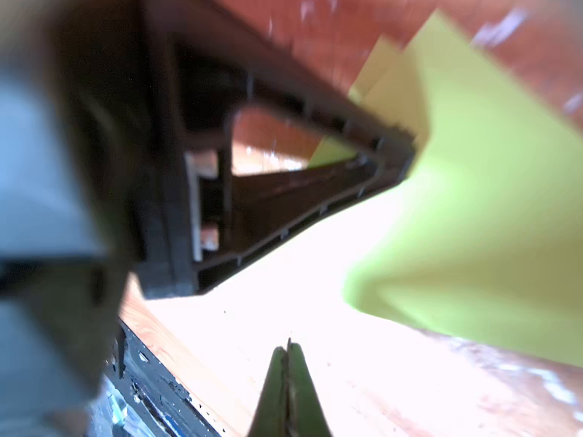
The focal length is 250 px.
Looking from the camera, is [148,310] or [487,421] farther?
[148,310]

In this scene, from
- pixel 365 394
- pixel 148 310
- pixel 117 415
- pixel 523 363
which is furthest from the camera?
pixel 117 415

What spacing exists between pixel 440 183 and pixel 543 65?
0.038m

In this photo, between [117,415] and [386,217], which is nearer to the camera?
[386,217]

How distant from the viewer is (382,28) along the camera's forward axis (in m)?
0.087

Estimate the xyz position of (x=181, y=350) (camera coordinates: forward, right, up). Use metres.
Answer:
(0.211, -0.093, -0.103)

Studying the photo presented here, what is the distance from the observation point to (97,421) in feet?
1.351

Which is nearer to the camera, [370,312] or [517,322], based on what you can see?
[517,322]

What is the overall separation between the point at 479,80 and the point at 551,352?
86 mm

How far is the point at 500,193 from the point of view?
8.1cm

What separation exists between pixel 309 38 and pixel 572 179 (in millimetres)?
96

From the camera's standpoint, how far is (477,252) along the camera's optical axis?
0.088m

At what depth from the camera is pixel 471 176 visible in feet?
0.276

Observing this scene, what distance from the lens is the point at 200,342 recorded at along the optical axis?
19.4cm

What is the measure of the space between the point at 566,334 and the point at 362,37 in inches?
4.47

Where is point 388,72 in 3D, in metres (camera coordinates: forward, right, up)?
(0.089, 0.034, 0.048)

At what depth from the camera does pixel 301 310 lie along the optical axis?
0.134 metres

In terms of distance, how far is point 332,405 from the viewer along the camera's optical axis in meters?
0.139

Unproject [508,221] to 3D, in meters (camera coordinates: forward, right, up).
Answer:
(0.082, 0.070, -0.001)

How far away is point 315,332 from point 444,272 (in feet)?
0.227

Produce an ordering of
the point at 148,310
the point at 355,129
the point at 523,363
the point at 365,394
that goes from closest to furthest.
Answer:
the point at 355,129 → the point at 523,363 → the point at 365,394 → the point at 148,310

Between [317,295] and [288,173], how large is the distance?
0.217 feet

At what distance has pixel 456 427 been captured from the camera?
4.21 inches
